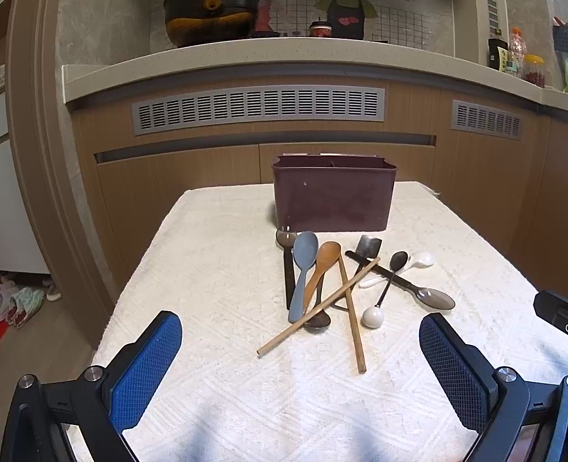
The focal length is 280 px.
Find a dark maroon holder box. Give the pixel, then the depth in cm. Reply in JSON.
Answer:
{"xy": [334, 190], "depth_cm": 40.5}

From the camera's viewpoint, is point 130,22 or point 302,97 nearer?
point 302,97

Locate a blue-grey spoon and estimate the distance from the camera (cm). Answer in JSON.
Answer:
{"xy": [302, 267], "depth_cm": 35.7}

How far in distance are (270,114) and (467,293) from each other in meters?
0.516

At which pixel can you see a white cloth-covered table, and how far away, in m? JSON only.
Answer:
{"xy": [217, 377], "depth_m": 0.218}

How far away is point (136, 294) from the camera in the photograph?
31.4 cm

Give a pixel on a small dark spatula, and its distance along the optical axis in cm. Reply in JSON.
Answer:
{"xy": [367, 247], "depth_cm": 38.1}

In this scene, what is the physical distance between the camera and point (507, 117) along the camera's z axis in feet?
1.867

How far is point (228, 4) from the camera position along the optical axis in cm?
58.0

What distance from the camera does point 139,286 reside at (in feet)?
1.080

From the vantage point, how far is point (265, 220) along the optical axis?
484mm

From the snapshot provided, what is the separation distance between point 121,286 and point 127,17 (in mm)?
970

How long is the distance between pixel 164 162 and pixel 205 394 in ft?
1.854

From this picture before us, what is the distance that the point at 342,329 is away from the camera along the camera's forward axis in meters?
0.264

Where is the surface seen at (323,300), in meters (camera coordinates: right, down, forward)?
(0.044, 0.077, 0.305)

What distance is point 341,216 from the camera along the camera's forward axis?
42.6 cm

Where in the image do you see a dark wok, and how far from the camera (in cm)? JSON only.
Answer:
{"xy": [212, 13], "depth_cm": 58.0}

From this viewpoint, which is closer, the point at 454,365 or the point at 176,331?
the point at 454,365

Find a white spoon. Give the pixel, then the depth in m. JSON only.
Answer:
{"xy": [408, 265], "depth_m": 0.346}

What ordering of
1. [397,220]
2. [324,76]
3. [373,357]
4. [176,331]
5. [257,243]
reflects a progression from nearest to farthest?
[176,331]
[373,357]
[257,243]
[397,220]
[324,76]

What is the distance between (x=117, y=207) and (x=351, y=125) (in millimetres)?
642

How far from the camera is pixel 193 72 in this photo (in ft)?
1.742

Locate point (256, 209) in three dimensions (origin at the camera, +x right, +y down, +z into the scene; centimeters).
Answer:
(-5.2, -3.9, 52.4)
